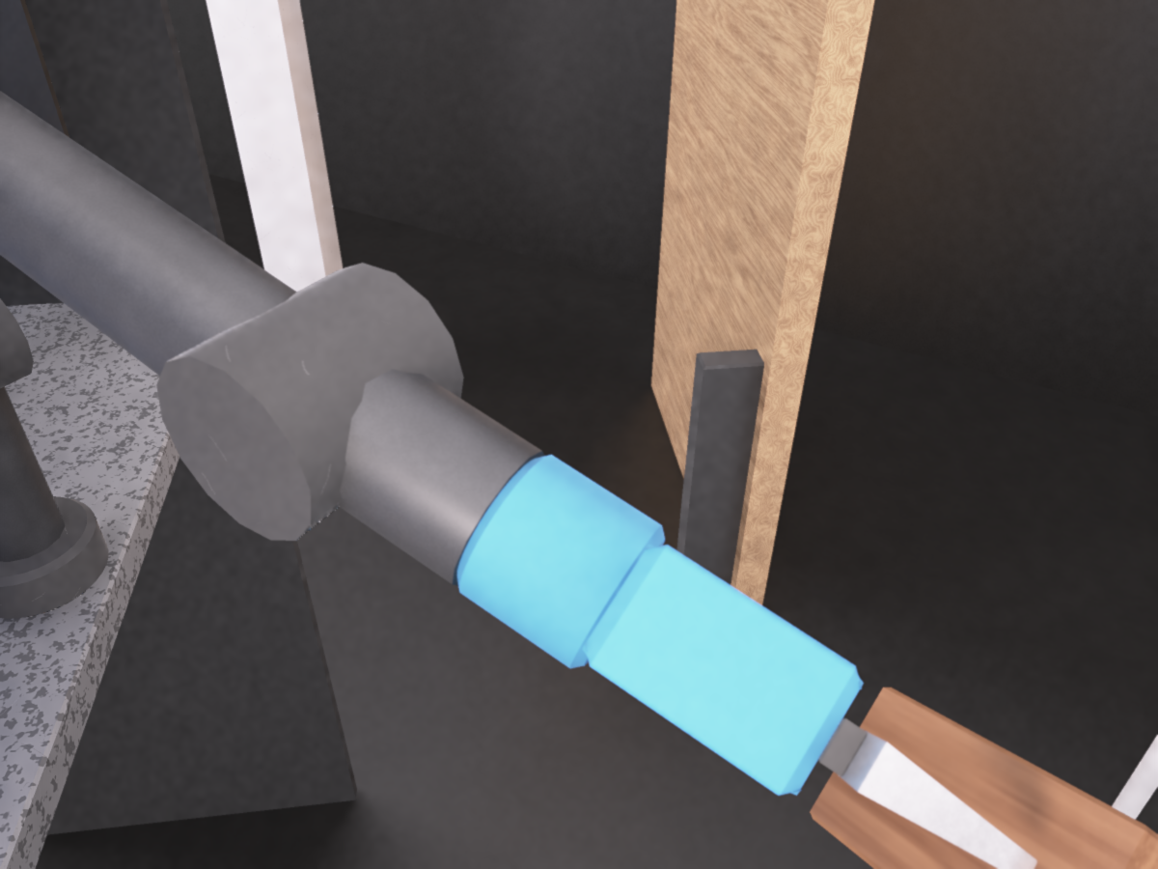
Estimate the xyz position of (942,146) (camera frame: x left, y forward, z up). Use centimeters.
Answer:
(-86.1, 217.3, 68.3)

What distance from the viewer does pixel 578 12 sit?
243.4 cm

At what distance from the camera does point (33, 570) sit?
54.7 centimetres

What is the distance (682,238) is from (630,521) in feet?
5.603

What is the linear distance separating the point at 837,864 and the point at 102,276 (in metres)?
1.367

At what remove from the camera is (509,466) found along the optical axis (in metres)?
0.258

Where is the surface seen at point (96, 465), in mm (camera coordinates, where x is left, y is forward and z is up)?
(358, 682, -23)

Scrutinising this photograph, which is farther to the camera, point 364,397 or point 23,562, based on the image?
point 23,562

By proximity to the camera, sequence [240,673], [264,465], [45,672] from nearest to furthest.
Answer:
[264,465] < [45,672] < [240,673]

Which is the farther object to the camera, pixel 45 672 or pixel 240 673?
pixel 240 673

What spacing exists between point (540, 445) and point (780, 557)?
0.618 metres

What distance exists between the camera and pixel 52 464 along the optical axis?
0.682m

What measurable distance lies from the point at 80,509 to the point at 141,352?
0.361m

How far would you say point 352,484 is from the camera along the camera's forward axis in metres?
0.262

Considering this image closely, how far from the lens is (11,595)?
0.546 meters

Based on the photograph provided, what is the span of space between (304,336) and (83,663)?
1.265ft

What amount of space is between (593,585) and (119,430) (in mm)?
598

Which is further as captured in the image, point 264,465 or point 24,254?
point 24,254

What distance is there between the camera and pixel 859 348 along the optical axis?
2.510m

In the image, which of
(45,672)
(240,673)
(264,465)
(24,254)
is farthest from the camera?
(240,673)

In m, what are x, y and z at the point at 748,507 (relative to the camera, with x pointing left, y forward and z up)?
(-0.289, 1.565, -0.124)

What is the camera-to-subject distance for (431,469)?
0.835 feet

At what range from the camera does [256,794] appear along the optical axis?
138.2 centimetres
